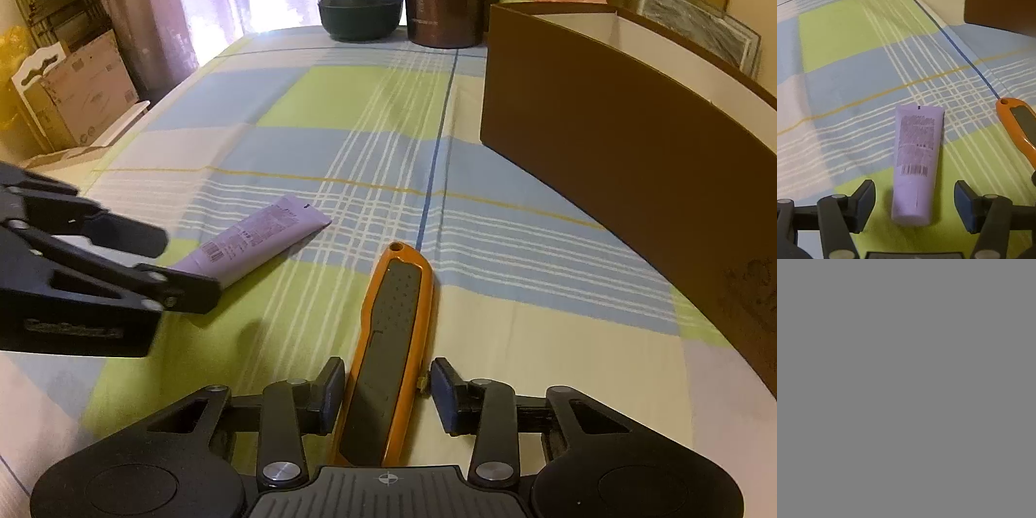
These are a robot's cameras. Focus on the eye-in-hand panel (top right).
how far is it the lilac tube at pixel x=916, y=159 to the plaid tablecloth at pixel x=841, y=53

About 173 mm, straight-line.

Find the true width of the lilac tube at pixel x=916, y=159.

Something like 33 mm.

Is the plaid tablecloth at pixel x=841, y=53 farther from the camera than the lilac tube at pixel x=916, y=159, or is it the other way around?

The plaid tablecloth is further away.

